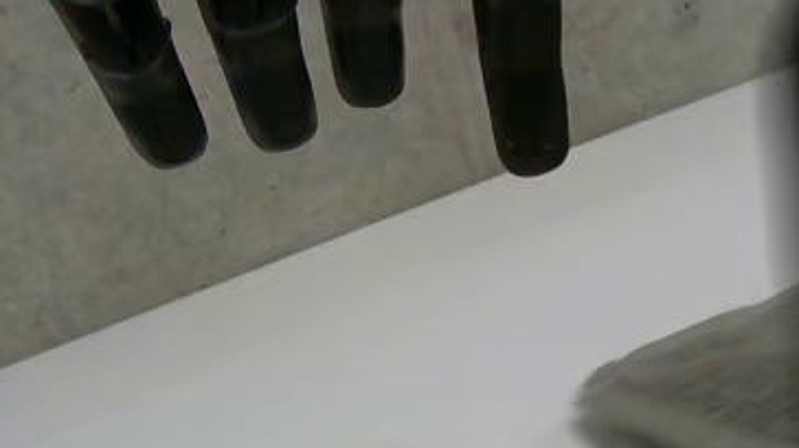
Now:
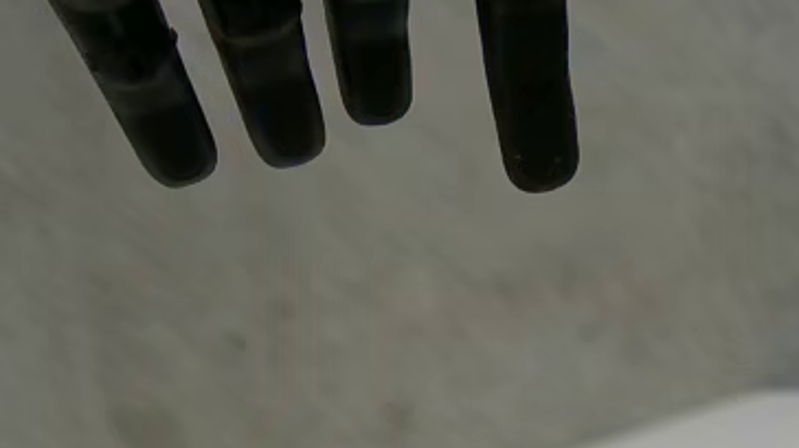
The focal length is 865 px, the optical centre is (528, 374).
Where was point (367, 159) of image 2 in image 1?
out of view
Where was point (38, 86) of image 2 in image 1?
out of view
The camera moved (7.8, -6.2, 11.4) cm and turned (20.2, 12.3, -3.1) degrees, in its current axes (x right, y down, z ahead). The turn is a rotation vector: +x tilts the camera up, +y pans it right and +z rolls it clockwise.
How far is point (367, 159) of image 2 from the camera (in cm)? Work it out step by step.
Same point in image 1: out of view, so can't triangulate
Estimated depth ≈ 63.8 cm
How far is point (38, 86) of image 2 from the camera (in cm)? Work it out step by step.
Same point in image 1: out of view, so can't triangulate
Estimated depth ≈ 50.7 cm
